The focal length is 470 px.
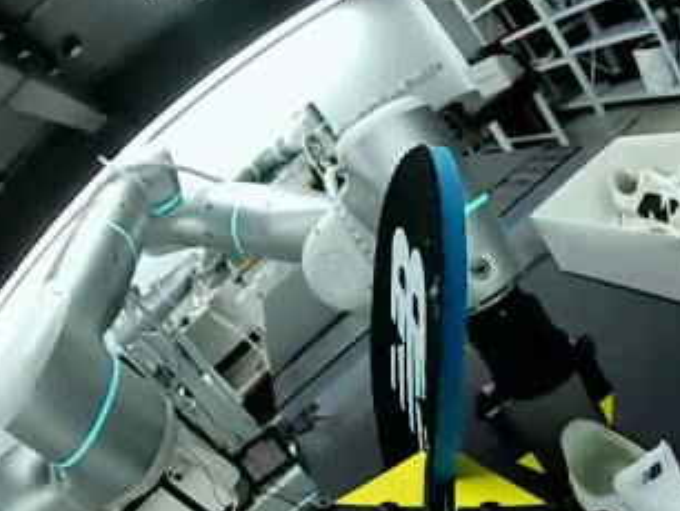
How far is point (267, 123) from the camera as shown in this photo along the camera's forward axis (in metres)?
4.61

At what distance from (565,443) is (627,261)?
1.207 feet

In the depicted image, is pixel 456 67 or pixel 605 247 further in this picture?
pixel 456 67

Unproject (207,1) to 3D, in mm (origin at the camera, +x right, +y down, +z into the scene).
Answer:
(-1520, -2649, 4290)

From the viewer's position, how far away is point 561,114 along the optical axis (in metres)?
4.30

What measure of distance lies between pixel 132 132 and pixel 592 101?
14.982 ft

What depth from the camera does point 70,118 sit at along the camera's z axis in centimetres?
368.8

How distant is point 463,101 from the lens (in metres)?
3.91

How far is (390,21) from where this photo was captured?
15.161ft

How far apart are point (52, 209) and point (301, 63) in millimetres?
3087

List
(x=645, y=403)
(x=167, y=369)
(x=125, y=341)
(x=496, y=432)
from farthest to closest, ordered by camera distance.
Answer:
(x=167, y=369), (x=125, y=341), (x=496, y=432), (x=645, y=403)

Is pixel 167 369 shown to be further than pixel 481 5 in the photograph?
No

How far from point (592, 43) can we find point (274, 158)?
330.2cm

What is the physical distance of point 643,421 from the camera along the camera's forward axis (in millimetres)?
473

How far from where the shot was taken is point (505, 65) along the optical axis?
3457 millimetres

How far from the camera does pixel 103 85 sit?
4285 mm

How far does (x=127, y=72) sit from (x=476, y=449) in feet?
16.28

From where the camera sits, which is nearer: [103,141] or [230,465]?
[230,465]

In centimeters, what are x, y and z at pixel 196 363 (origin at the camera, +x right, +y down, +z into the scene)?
(-68.4, 48.3, 207.5)

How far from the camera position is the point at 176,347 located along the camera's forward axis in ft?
6.72

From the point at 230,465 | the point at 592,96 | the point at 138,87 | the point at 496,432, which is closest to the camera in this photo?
the point at 496,432

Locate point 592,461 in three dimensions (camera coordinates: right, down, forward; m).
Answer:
(0.262, 0.222, 0.412)

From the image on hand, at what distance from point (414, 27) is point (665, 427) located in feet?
16.47
